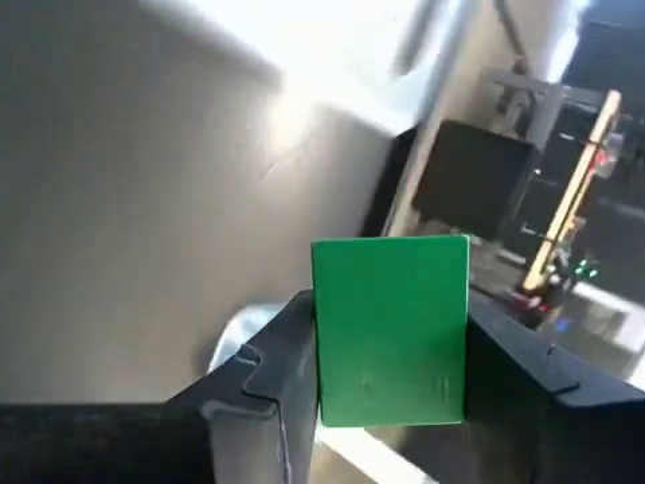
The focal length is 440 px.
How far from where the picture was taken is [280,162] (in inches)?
13.12

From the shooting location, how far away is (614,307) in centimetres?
254.9

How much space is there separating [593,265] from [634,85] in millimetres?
1213

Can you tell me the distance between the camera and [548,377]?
0.062 metres

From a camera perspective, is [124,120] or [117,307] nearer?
[124,120]

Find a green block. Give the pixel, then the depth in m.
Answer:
(391,330), 0.089 m

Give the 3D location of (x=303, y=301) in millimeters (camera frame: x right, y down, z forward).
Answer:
(-4, 13, 97)

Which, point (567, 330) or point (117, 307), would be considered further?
point (567, 330)

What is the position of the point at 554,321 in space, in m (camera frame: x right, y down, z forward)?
(1.472, 0.507, 2.658)

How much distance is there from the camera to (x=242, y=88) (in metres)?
0.274

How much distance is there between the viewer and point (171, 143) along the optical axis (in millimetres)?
254

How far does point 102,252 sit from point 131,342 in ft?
0.255

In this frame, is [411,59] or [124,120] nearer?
[124,120]

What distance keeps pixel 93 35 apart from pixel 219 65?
0.233 ft

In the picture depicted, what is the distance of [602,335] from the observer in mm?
2556

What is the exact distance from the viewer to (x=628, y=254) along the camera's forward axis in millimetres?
2550

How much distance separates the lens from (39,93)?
19.3 cm
